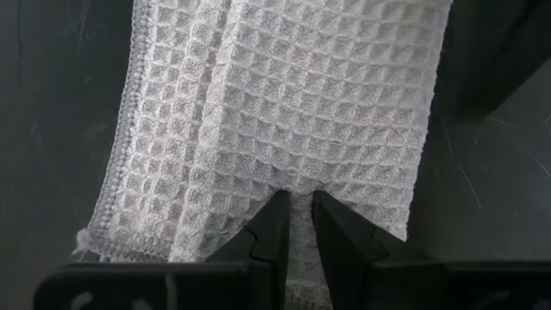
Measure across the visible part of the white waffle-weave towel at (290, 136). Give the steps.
True size ≈ 10.6 cm
Opposite edges: (121, 102), (417, 162)
Apparent size = √((417 − 121)² + (162 − 102)²) = 302 px
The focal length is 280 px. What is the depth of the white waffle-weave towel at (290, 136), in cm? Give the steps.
Depth = focal length × true size ÷ apparent size = 280 × 10.6 ÷ 302 = 9.8 cm
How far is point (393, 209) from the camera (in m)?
0.096
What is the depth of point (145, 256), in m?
0.099
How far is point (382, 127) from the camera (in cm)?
9.9
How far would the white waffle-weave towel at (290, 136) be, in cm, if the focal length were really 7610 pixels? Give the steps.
Depth = focal length × true size ÷ apparent size = 7610 × 10.6 ÷ 302 = 267.1 cm
